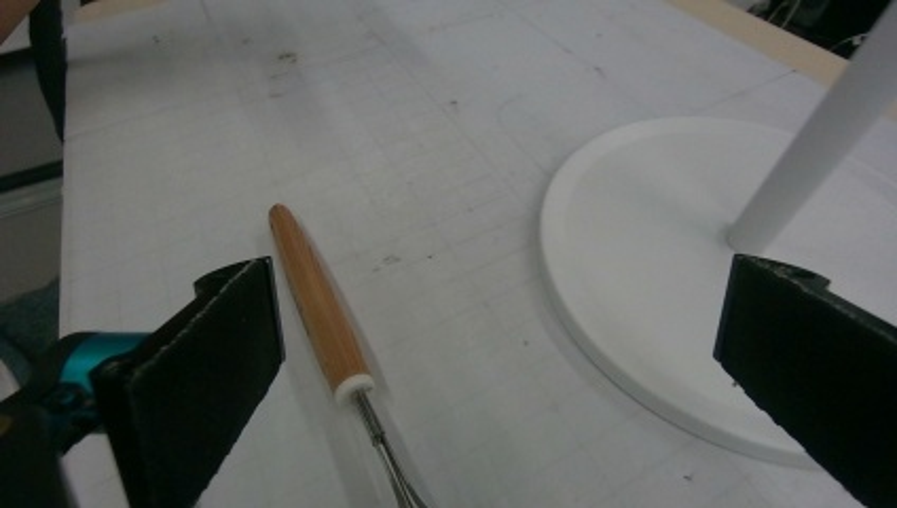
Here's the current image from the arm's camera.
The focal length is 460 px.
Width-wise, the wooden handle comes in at 2 cm.
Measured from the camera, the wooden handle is 19 cm away.
